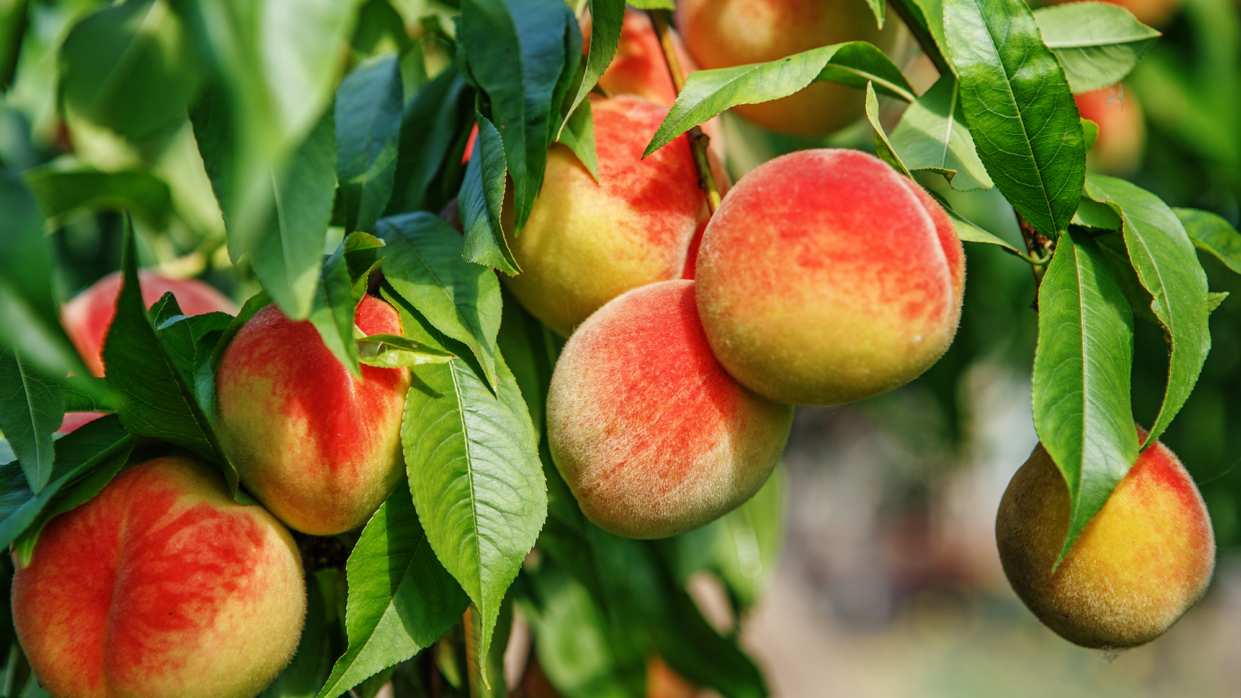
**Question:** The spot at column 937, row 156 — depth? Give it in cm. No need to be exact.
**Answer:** 32cm

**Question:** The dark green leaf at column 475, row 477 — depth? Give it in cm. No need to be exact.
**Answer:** 29cm

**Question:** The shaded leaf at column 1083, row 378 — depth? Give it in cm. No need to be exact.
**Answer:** 28cm

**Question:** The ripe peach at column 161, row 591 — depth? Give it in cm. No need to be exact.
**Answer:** 28cm

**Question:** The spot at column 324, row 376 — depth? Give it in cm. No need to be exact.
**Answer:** 29cm

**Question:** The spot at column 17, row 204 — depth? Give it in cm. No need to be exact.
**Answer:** 22cm

